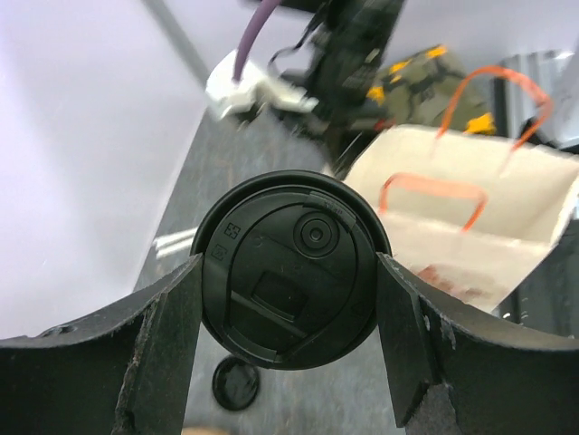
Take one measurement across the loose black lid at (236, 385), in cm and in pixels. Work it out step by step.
Physical span ≈ 8.3 cm
Opposite edges: (213, 375), (256, 395)
Span in the image = √((256 − 213)² + (395 − 375)²) = 47 px
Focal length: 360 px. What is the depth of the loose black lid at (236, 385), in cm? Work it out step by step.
Distance = focal length × physical span / span in the image = 360 × 8.3 / 47 = 63.6 cm
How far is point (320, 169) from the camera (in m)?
0.76
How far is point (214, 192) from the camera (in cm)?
82.6
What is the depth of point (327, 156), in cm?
34.3
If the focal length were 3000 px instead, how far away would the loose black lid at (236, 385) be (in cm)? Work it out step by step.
Distance = focal length × physical span / span in the image = 3000 × 8.3 / 47 = 529.8 cm
